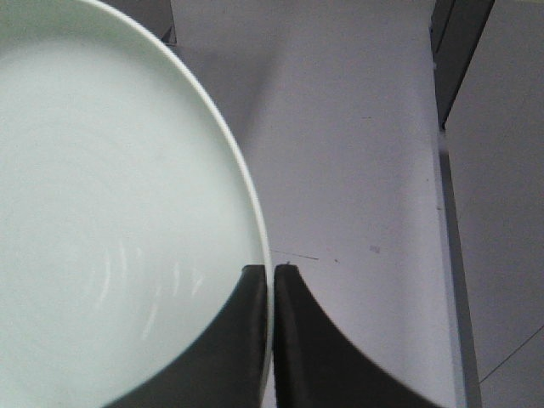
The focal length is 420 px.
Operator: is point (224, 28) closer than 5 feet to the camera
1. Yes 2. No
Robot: 2
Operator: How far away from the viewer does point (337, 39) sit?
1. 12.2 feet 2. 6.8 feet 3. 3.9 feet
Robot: 2
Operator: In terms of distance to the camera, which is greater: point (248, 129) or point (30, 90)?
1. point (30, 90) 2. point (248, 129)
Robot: 2
